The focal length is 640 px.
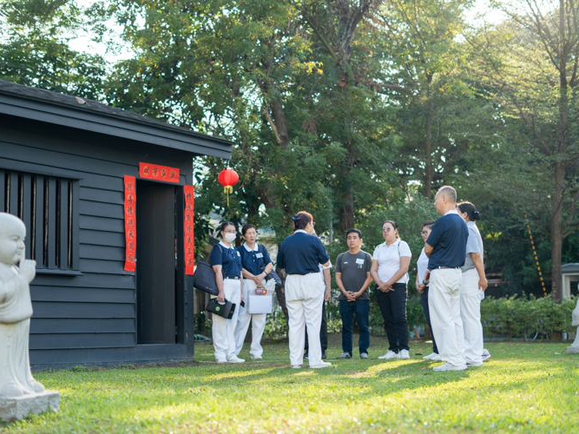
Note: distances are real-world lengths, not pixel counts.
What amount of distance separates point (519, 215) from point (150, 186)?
14.6 meters

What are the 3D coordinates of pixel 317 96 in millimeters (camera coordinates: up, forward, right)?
(3265, 17528, 754)

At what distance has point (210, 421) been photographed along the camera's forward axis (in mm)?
4079

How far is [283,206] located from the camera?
15835 millimetres

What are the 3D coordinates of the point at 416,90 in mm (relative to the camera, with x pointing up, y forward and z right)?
(4186, 21437, 4199)

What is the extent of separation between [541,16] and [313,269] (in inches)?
490

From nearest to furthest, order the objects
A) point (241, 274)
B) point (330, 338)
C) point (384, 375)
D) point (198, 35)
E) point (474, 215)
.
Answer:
point (384, 375)
point (474, 215)
point (241, 274)
point (198, 35)
point (330, 338)

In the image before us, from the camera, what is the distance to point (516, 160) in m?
21.1

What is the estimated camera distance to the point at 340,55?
56.2ft

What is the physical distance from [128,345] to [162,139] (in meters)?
2.92

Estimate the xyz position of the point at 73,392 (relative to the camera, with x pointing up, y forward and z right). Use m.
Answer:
(-1.52, 5.54, -1.87)

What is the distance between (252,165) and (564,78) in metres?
8.49

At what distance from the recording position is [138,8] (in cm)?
1690

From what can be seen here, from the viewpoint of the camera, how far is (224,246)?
9370mm

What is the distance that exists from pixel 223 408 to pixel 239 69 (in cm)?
1076

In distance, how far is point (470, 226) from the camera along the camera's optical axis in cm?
801

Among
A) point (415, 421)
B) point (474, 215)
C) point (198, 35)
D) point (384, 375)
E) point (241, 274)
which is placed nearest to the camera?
point (415, 421)

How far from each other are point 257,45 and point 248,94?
1.23 metres

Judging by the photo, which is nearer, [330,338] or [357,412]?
[357,412]

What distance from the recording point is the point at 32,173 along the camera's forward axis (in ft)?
26.1

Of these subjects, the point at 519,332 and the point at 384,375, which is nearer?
the point at 384,375

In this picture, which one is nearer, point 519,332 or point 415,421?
point 415,421

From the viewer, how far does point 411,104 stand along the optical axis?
2306 centimetres
